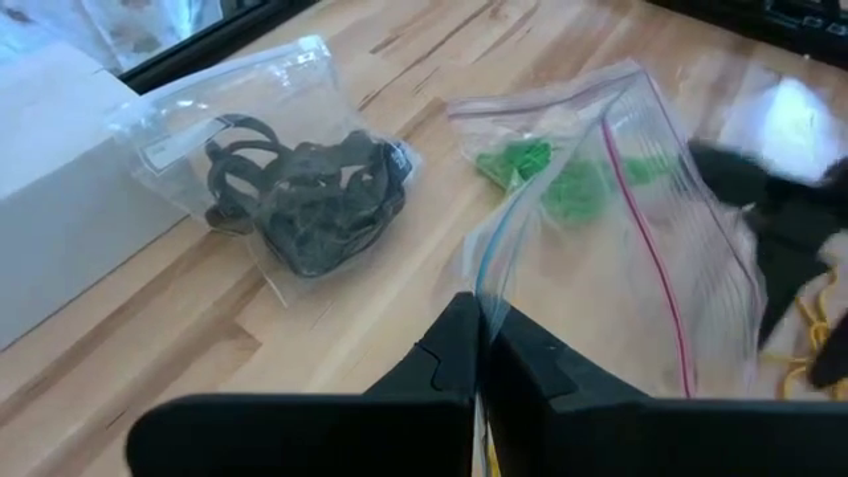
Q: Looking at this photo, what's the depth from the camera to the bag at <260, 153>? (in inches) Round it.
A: approximately 10 inches
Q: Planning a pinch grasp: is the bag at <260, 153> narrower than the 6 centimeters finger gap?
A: no
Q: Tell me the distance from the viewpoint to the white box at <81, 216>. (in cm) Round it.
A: approximately 23 centimeters
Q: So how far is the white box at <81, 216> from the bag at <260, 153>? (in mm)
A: approximately 101 millimeters
